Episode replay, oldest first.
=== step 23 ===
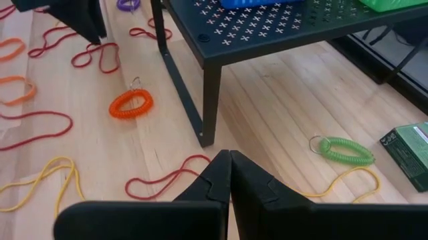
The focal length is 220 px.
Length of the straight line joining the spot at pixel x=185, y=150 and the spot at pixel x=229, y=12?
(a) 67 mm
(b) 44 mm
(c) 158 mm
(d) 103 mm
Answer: c
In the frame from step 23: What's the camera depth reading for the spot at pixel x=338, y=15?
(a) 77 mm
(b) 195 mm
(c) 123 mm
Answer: b
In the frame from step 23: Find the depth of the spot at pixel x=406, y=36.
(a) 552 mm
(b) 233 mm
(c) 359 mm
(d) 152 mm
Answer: c
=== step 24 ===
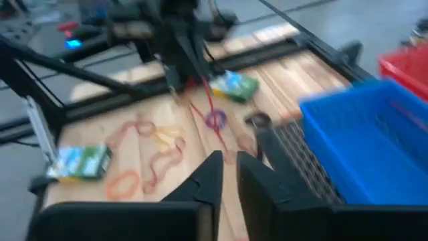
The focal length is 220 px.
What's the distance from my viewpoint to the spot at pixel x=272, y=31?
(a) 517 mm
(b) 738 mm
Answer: b
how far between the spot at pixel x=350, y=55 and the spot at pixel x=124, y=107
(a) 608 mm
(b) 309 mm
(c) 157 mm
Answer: a
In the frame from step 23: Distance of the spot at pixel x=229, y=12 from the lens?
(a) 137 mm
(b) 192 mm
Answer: b
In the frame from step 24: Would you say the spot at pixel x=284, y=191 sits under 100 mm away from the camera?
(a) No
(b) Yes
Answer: b
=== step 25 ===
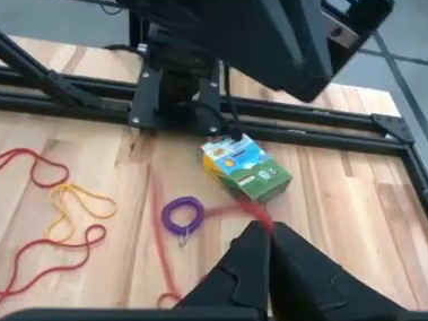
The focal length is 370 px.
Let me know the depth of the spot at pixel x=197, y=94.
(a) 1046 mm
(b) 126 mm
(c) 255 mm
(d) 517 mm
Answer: d
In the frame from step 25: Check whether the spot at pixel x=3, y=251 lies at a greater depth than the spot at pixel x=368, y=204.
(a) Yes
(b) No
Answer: b
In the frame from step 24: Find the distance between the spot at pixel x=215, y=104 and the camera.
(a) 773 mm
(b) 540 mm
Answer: b
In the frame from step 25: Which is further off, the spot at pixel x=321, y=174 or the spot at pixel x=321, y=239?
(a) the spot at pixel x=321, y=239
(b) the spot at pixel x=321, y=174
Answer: b
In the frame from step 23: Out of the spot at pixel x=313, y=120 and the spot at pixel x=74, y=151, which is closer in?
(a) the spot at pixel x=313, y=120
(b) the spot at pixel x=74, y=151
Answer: b
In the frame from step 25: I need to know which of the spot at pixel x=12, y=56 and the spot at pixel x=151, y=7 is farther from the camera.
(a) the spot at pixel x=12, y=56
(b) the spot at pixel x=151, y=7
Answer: a
